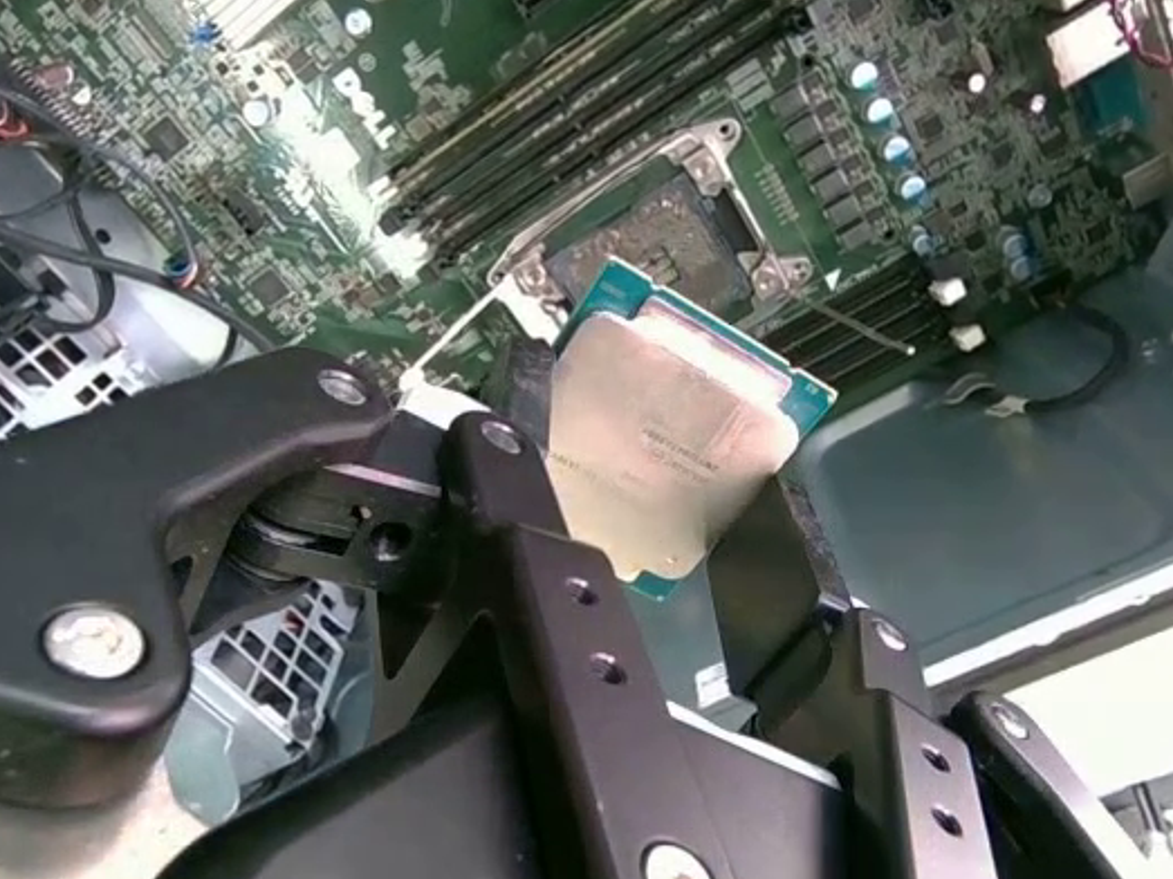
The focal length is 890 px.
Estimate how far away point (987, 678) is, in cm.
22.9
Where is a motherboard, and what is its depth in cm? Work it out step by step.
Location: (384, 158)
Opposite edges: (171, 193), (1127, 193)
Span in pixels = 1127 - 171 = 956 px
True span: about 32.9 cm
Depth = focal length * true span / span in pixels = 890 * 32.9 / 956 = 30.6 cm
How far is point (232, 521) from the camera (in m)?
0.089
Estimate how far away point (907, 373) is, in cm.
34.3
